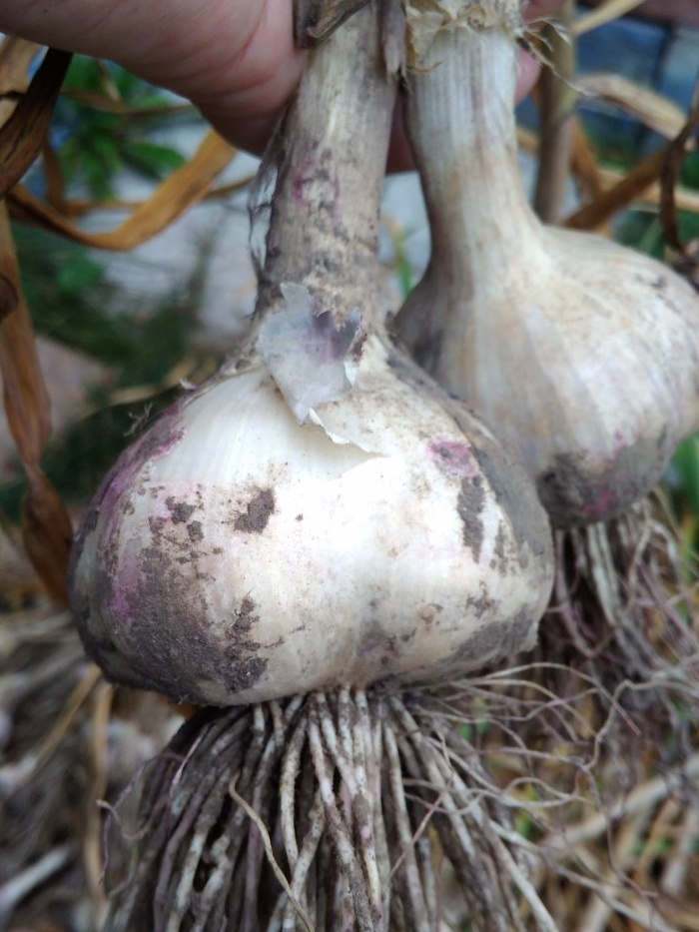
depth reading for the garlic stem at (x=469, y=148) ... 21.7 centimeters
the garlic stem at (x=469, y=148) width estimate ... 1.6 centimeters
